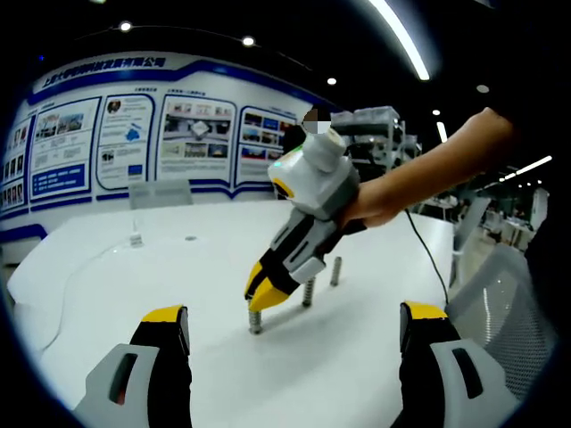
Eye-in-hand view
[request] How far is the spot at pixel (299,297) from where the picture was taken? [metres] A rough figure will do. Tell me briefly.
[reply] The spot at pixel (299,297) appears at a camera distance of 0.30 m.
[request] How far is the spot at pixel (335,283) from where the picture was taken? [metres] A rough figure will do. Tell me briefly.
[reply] The spot at pixel (335,283) appears at a camera distance of 0.34 m.
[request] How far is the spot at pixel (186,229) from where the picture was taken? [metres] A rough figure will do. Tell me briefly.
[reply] The spot at pixel (186,229) appears at a camera distance of 0.58 m.
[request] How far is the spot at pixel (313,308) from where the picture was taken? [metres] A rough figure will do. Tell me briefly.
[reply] The spot at pixel (313,308) appears at a camera distance of 0.27 m.
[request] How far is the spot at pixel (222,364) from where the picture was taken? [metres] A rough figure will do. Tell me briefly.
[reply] The spot at pixel (222,364) appears at a camera distance of 0.15 m.
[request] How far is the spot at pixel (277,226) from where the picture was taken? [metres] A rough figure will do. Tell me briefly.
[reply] The spot at pixel (277,226) appears at a camera distance of 0.73 m.
